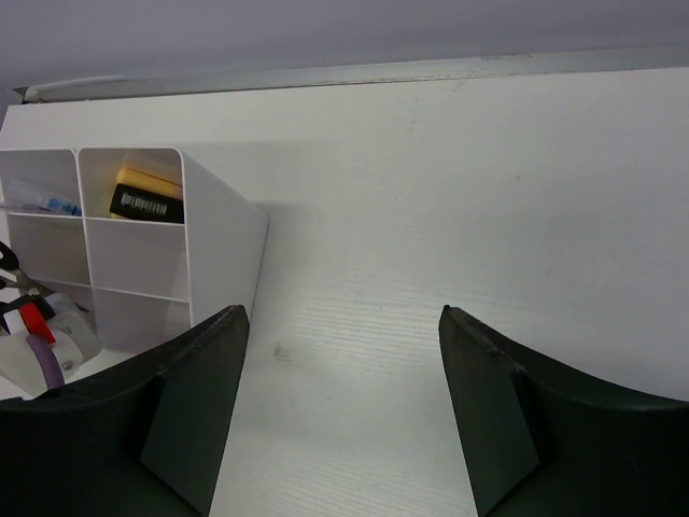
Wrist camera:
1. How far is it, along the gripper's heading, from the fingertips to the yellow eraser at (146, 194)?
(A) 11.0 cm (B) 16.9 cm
(B)
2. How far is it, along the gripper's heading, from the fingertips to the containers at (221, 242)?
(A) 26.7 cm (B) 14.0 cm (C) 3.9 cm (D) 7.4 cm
(B)
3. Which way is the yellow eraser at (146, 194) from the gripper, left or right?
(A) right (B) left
(B)
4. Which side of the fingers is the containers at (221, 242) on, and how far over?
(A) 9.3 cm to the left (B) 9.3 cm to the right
(A)
